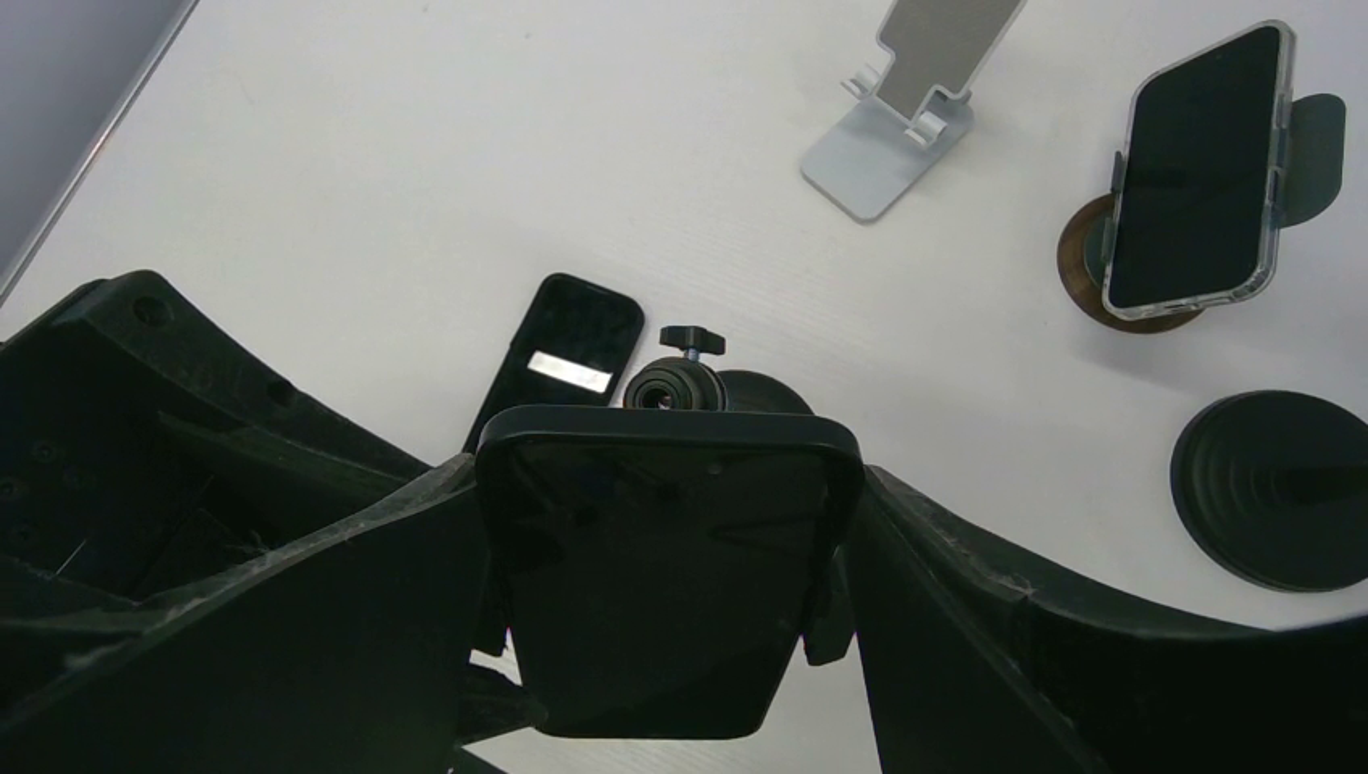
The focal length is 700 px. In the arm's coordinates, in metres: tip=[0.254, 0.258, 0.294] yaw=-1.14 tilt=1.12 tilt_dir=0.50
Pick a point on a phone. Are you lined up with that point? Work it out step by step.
Phone: at (662, 565)
Spot straight below the gripper: (667, 468)
Error right in the image: about 0.000 m
Error up in the image: about -0.020 m
Image right, in the arm's axes = (cos(yaw), sin(yaw)) = (cos(-1.14), sin(-1.14)) = (0.418, -0.909)
Image up, in the arm's axes = (-sin(yaw), cos(yaw)) = (0.909, 0.418)
Move = error right * image right + error up * image up = 0.000 * (0.418, -0.909) + (-0.020) * (0.909, 0.418) = (-0.018, -0.008) m
Target = tip + move = (0.254, 0.258) + (-0.018, -0.008) = (0.236, 0.250) m
Distance to move = sqrt((-0.018)^2 + (-0.008)^2) = 0.01970 m
Lined up (within 0.02 m)? 0.01970 < 0.02, so yes
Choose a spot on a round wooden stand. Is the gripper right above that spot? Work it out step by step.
Round wooden stand: at (1075, 252)
Spot straight below the gripper: (667, 468)
Error right in the image: about 0.216 m
Error up in the image: about 0.167 m
Image right, in the arm's axes = (cos(yaw), sin(yaw)) = (cos(-1.14), sin(-1.14)) = (0.418, -0.909)
Image up, in the arm's axes = (-sin(yaw), cos(yaw)) = (0.909, 0.418)
Move = error right * image right + error up * image up = 0.216 * (0.418, -0.909) + 0.167 * (0.909, 0.418) = (0.242, -0.127) m
Target = tip + move = (0.254, 0.258) + (0.242, -0.127) = (0.496, 0.131) m
Distance to move = sqrt(0.242^2 + (-0.127)^2) = 0.273 m
Lined up (within 0.02 m)? 0.273 >= 0.02, so no
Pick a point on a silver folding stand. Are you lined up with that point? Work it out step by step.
Silver folding stand: at (904, 113)
Spot straight below the gripper: (667, 468)
Error right in the image: about 0.109 m
Error up in the image: about 0.244 m
Image right, in the arm's axes = (cos(yaw), sin(yaw)) = (cos(-1.14), sin(-1.14)) = (0.418, -0.909)
Image up, in the arm's axes = (-sin(yaw), cos(yaw)) = (0.909, 0.418)
Move = error right * image right + error up * image up = 0.109 * (0.418, -0.909) + 0.244 * (0.909, 0.418) = (0.267, 0.003) m
Target = tip + move = (0.254, 0.258) + (0.267, 0.003) = (0.521, 0.261) m
Distance to move = sqrt(0.267^2 + 0.003^2) = 0.267 m
Lined up (within 0.02 m)? 0.267 >= 0.02, so no
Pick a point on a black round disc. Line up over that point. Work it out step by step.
Black round disc: at (1275, 484)
Spot straight below the gripper: (667, 468)
Error right in the image: about 0.303 m
Error up in the image: about 0.022 m, ignoring height (the point only appears below the landing spot because of the viewpoint)
Image right, in the arm's axes = (cos(yaw), sin(yaw)) = (cos(-1.14), sin(-1.14)) = (0.418, -0.909)
Image up, in the arm's axes = (-sin(yaw), cos(yaw)) = (0.909, 0.418)
Move = error right * image right + error up * image up = 0.303 * (0.418, -0.909) + 0.022 * (0.909, 0.418) = (0.147, -0.266) m
Target = tip + move = (0.254, 0.258) + (0.147, -0.266) = (0.401, -0.008) m
Distance to move = sqrt(0.147^2 + (-0.266)^2) = 0.304 m
Lined up to begin with (within 0.02 m)? 0.304 >= 0.02, so no
